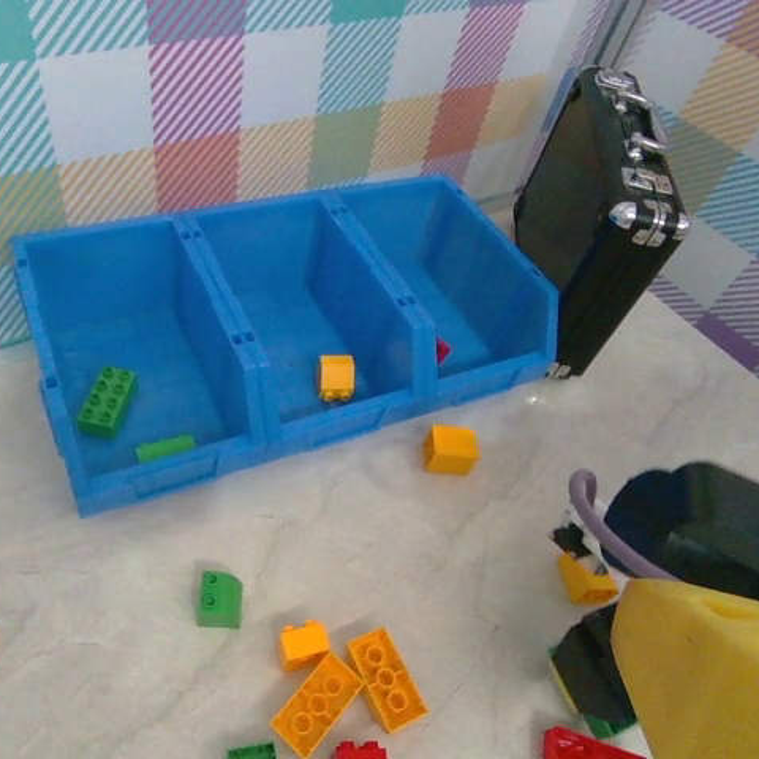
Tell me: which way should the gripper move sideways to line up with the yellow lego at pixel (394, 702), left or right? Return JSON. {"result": "right"}
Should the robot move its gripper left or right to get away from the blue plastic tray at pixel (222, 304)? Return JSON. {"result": "right"}
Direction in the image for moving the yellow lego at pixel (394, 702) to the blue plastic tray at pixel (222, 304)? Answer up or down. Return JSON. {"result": "up"}
